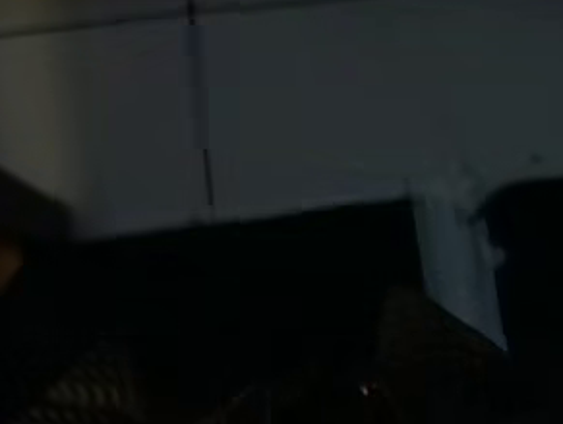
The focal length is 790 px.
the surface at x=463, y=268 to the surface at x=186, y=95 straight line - 28.4 cm
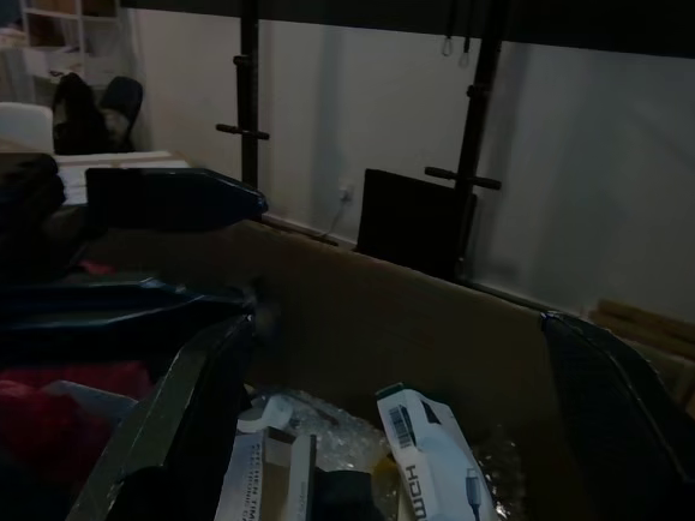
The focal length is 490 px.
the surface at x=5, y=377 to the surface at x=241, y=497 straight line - 14.8 cm
